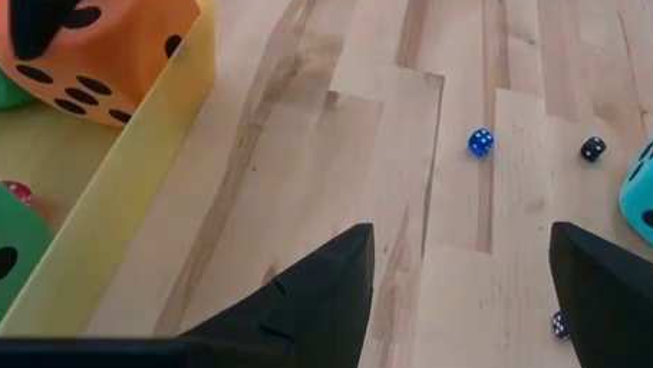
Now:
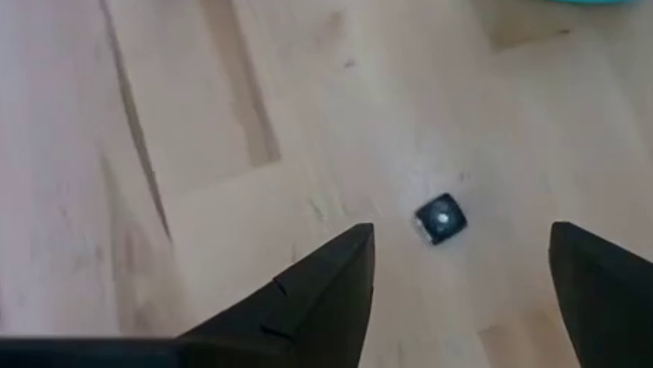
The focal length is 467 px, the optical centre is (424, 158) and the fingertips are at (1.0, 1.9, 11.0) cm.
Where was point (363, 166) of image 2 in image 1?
[532, 279]
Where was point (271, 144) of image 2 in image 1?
[489, 245]
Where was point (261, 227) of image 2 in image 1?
[469, 281]
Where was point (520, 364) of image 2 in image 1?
out of view
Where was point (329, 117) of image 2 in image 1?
[522, 247]
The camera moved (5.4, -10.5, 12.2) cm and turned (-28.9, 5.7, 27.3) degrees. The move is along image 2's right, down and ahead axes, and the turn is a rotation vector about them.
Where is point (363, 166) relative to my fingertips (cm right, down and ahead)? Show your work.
Same point in image 1: (532, 279)
Lens distortion: small
Corrected for the turn = (532, 279) rotated by (28.9, -5.7, -27.3) degrees = (474, -6)
Shift in y = -6 − 166 = -172 px
Pixels from centre = -6 − 158 = -164 px
Depth = (focal length × move down − pixels from centre × move ahead) / shift = (467 × (-10.5) − (-164) × 12.2) / (-172) = (-4903.5 − (-2000.8)) / (-172) = -2902.7 / (-172) = 16.9 cm
Right of the camera = (x − centre x) × depth / focal length = (363 − 424) × 16.9 / 467 = -2.2 cm
Down from the camera = (y − centre y) × depth / focal length = (166 − 158) × 16.9 / 467 = 0.3 cm
Offset = (right, down, depth) − fingertips = (-2.2, 0.3, 16.9) − (1.0, 1.9, 11.0) = (-3.2, -1.6, 5.9) cm
Between the fingers? no
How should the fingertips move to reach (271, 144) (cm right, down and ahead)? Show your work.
Same point in image 1: (489, 245)
Lens distortion: small
Corrected for the turn = (489, 245) rotated by (28.9, -5.7, -27.3) degrees = (421, -18)
Shift in y = -18 − 144 = -162 px
Pixels from centre = -18 − 158 = -176 px
Depth = (focal length × move down − pixels from centre × move ahead) / shift = (467 × (-10.5) − (-176) × 12.2) / (-162) = (-4903.5 − (-2147.2)) / (-162) = -2756.3 / (-162) = 17.0 cm
Right of the camera = (x − centre x) × depth / focal length = (271 − 424) × 17.0 / 467 = -5.6 cm
Down from the camera = (y − centre y) × depth / focal length = (144 − 158) × 17.0 / 467 = -0.5 cm
Offset = (right, down, depth) − fingertips = (-5.6, -0.5, 17.0) − (1.0, 1.9, 11.0) = (-6.6, -2.4, 6.0) cm
Between the fingers? no
